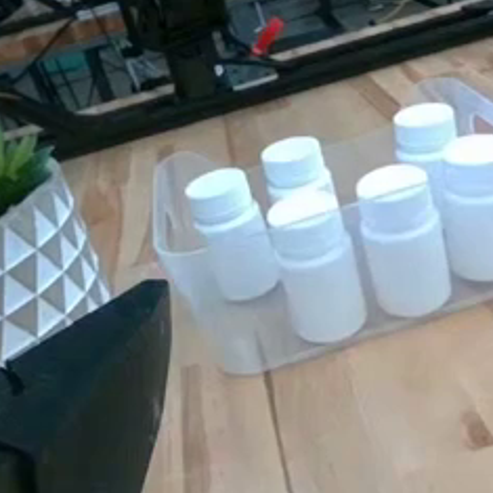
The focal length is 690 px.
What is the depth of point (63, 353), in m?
0.080
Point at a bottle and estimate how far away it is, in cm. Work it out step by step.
Location: (401, 221)
Endpoints: (366, 248), (442, 234)
Apparent size = √((442 - 366)² + (248 - 234)²) = 77 px
Real size ≈ 3.5 cm
Distance = focal length · real size / apparent size = 690 · 3.5 / 77 = 31.4 cm
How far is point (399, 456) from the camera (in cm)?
28.9
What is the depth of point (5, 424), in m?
0.063
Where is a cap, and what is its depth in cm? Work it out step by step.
Location: (429, 126)
Endpoints: (396, 131), (454, 124)
Apparent size = √((454 - 396)² + (131 - 124)²) = 58 px
Real size ≈ 2.9 cm
Distance = focal length · real size / apparent size = 690 · 2.9 / 58 = 34.5 cm
